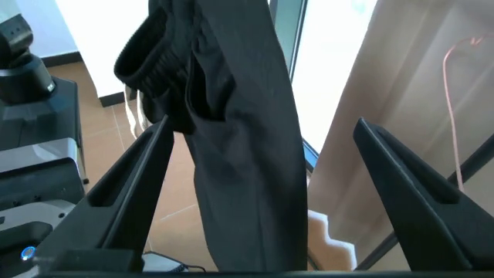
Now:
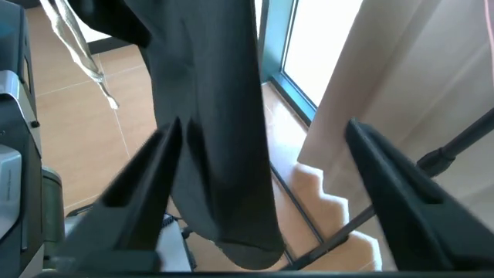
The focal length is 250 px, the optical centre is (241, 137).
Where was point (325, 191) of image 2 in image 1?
[331, 237]
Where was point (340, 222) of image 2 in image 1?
[348, 267]
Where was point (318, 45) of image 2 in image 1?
[316, 98]
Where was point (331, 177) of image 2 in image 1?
[336, 223]
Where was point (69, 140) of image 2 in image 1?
hidden
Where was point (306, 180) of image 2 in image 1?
[311, 225]
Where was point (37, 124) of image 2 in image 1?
[87, 181]
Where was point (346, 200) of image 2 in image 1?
[352, 245]
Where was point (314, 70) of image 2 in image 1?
[314, 120]
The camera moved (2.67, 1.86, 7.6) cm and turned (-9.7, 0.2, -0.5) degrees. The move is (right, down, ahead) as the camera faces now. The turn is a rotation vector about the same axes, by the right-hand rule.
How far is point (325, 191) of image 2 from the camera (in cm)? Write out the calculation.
In image 1: (331, 237)
Lens distortion: small
Corrected for the turn = (331, 237) rotated by (9.7, -0.2, 0.5) degrees = (325, 191)
Parallax in x = 325 - 325 = 0 px, too small to triangulate
Depth by eye ≈ 116.9 cm
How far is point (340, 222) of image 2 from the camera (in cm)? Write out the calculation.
In image 1: (348, 267)
Lens distortion: small
Corrected for the turn = (348, 267) rotated by (9.7, -0.2, 0.5) degrees = (339, 218)
Parallax in y = 218 - 222 = -4 px, too small to triangulate
Depth by eye ≈ 112.3 cm
